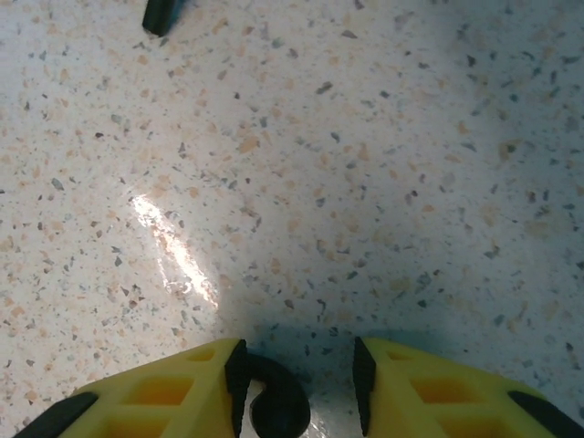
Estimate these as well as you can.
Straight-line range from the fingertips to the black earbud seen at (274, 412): 1.6 centimetres.
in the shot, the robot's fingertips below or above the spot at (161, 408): Above.
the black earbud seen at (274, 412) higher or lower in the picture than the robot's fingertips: Lower.
